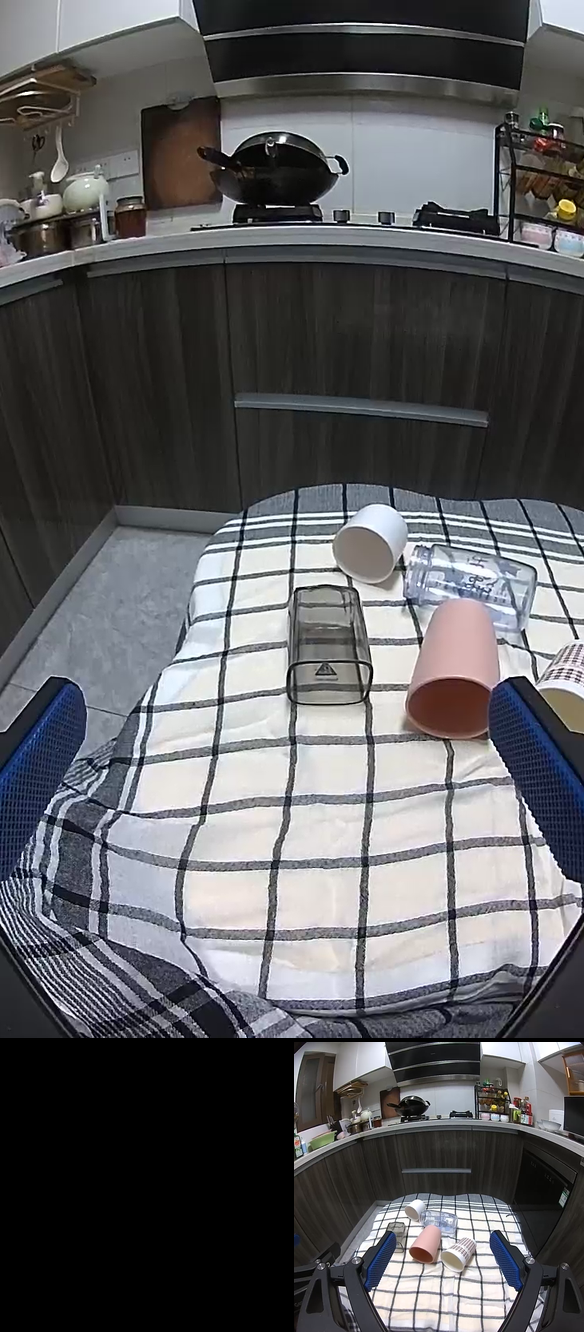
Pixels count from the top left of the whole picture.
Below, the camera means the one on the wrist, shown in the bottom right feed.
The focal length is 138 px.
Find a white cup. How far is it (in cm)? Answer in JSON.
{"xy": [415, 1209], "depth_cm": 50.2}
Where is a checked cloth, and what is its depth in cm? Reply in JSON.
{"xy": [430, 1287], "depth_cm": 30.2}
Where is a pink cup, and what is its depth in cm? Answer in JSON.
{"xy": [426, 1246], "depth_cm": 34.9}
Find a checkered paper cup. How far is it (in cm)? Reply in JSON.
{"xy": [459, 1254], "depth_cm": 32.2}
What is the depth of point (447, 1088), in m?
1.19
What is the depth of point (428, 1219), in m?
0.47
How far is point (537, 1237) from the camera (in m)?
0.67
